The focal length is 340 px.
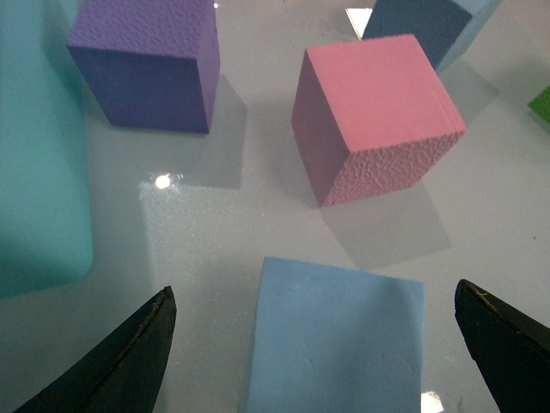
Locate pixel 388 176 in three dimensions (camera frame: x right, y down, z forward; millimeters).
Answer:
(59, -18, 179)

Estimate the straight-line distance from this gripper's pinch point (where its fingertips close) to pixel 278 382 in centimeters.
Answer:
3.3

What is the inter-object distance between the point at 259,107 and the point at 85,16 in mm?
106

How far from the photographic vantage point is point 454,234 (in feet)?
0.666

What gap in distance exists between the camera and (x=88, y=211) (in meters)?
0.177

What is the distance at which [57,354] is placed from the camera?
0.159 metres

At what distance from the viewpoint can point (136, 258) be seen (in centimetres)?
18.1

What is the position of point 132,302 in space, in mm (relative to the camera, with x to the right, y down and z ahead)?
(-72, 46, 172)

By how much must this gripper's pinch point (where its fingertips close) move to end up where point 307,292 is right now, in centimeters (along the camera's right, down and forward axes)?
(0.2, 0.6, 1.5)

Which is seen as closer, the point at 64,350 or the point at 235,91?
the point at 64,350

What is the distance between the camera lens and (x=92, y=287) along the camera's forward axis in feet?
0.566

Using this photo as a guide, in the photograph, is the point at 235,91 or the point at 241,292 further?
the point at 235,91

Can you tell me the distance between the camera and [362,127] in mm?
148

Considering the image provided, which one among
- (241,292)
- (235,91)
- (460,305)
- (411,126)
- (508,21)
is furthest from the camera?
(508,21)

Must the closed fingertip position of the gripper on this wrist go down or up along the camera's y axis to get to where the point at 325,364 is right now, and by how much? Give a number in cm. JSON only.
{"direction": "down", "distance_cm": 2.7}

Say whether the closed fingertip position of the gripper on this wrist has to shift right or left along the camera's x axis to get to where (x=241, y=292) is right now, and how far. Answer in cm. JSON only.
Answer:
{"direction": "left", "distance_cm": 2.6}

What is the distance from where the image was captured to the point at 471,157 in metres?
0.226

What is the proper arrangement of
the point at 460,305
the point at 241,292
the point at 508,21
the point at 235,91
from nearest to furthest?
the point at 460,305 < the point at 241,292 < the point at 235,91 < the point at 508,21

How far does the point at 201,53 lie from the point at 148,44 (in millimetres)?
24

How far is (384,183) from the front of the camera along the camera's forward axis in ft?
0.616

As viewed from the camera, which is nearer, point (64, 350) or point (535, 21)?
point (64, 350)

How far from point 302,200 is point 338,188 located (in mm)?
32

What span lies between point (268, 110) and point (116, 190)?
0.107 metres

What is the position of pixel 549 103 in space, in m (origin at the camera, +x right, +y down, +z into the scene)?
(0.188, -0.074, 0.233)

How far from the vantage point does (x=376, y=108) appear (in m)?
0.152

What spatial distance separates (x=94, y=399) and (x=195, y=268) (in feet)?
0.391
